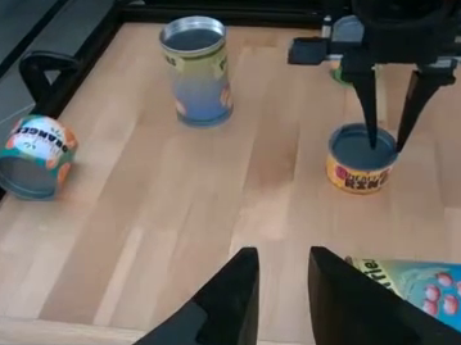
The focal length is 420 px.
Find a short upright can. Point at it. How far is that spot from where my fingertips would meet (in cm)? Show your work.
Where the fingertips would meet: at (281, 262), depth ≈ 11.0 cm
Short upright can: at (360, 166), depth ≈ 37.9 cm
Forward = object depth - fingertip depth = 37.9 - 11.0 = 26.9 cm
Right of the fingertips ≈ 9.7 cm
Down from the fingertips ≈ -4.1 cm
Distance = √(forward² + right² + down²) = √(26.9² + 9.7² + (-4.1)²) = 28.9 cm
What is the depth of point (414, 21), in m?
0.277
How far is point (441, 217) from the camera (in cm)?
37.5
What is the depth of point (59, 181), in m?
0.402
